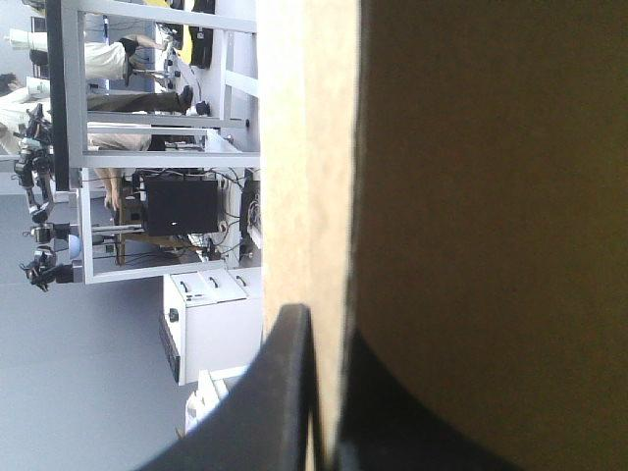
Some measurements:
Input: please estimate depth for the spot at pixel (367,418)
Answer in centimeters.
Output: ~7.1 centimeters
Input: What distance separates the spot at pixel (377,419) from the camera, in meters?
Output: ~0.070 meters
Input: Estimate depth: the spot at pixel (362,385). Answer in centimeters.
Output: ~8.0 centimeters
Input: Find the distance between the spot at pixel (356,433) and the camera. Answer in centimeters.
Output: ~6.6 centimeters
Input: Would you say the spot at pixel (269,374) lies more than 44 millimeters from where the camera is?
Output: yes
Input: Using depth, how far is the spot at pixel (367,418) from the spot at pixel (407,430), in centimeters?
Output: ~0.6 centimeters
